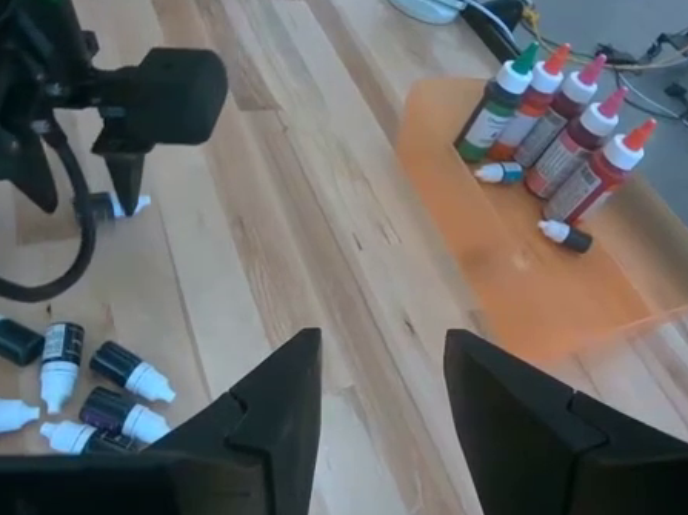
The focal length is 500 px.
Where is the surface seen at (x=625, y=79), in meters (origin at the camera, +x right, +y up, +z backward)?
(1.507, 0.956, -2.692)

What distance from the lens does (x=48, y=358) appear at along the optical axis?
0.854 ft

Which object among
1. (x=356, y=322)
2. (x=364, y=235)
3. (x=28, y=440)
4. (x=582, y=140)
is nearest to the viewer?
(x=28, y=440)

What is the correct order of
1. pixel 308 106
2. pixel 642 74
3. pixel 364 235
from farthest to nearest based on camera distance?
pixel 642 74 → pixel 308 106 → pixel 364 235

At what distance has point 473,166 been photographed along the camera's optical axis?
19.15 inches

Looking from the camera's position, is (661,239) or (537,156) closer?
(661,239)

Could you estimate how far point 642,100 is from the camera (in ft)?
8.551

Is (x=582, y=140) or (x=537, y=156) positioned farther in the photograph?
(x=537, y=156)

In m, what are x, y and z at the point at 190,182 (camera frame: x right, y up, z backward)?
(-0.117, 0.057, -0.378)

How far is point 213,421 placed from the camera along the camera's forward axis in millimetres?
65

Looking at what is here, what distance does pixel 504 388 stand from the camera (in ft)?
0.250

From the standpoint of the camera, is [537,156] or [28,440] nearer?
[28,440]

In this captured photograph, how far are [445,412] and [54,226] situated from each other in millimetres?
284

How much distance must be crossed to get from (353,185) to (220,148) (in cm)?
11.3

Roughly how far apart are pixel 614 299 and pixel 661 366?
0.065 metres

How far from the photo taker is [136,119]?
0.842ft

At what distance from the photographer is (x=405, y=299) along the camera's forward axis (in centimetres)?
37.4

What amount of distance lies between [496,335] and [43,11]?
34.0cm

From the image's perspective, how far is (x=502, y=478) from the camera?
7.8cm

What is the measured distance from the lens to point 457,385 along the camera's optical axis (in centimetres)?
9.6

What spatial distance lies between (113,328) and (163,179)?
0.416 feet

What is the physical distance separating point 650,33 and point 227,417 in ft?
12.515

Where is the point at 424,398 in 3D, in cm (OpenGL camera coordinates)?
(5.3, -9.3, -33.0)
